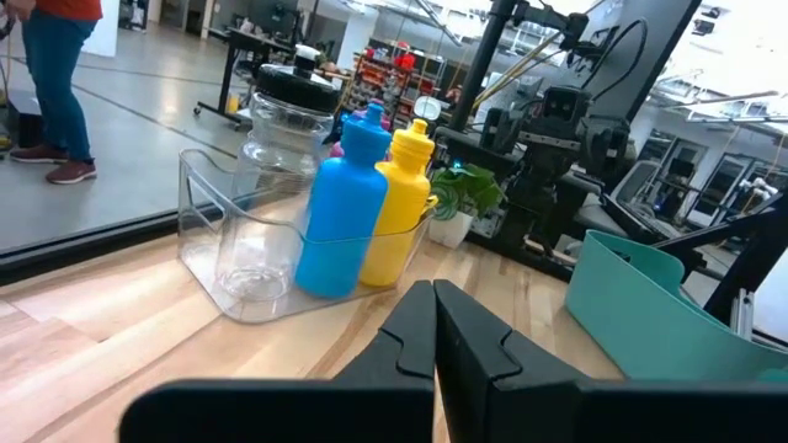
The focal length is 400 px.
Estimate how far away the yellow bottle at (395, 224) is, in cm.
46.3
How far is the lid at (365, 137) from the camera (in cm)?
37.4
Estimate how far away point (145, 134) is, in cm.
312.2
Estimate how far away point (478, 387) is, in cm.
6.6
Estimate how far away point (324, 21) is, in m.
4.508
